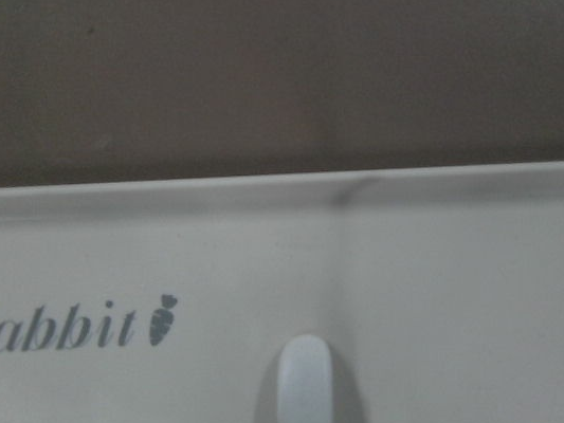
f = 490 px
The distance from the camera to the surface at x=524, y=322 is 0.166 m.
Relative to the camera, the surface at x=529, y=118 sits at a depth of 0.170 m.
The direct distance between the surface at x=359, y=350 and the surface at x=469, y=378 works out to 0.038 m.
Along the camera's viewing axis, the surface at x=359, y=350 is 0.165 m out.
The camera is separated from the surface at x=212, y=323 by 0.166 m.
